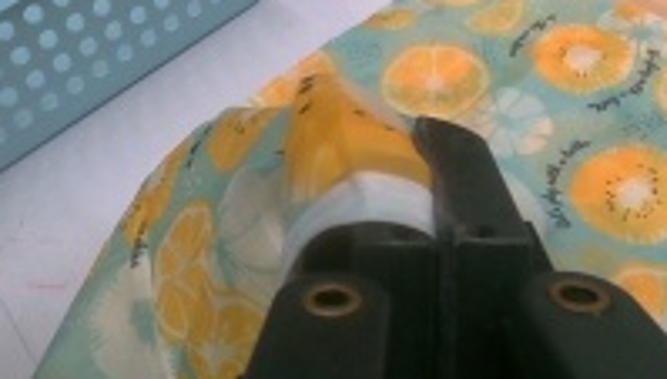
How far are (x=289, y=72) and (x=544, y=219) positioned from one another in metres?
0.154

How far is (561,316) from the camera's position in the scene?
0.223ft

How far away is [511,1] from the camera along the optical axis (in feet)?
1.234

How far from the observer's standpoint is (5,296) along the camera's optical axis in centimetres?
32.3

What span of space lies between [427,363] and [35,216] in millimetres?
306

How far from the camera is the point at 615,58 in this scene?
33.7 cm

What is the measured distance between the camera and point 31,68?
343 millimetres

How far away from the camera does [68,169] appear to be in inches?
14.28

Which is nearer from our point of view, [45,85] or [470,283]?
[470,283]

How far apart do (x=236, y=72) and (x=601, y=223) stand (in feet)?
0.651

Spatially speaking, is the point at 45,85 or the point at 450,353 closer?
the point at 450,353

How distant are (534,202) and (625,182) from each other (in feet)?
0.124

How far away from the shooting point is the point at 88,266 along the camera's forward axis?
324mm

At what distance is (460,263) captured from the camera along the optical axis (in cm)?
7.8

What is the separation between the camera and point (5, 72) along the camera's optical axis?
1.099ft

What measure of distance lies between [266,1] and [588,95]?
19.0 cm

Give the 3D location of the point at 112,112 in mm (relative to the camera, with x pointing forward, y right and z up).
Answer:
(381, -116, 41)

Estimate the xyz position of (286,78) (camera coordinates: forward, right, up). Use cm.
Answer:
(37.2, -2.4, 5.7)

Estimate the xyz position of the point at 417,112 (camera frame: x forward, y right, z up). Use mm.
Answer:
(339, 39, 36)

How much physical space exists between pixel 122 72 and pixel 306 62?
9.6 centimetres
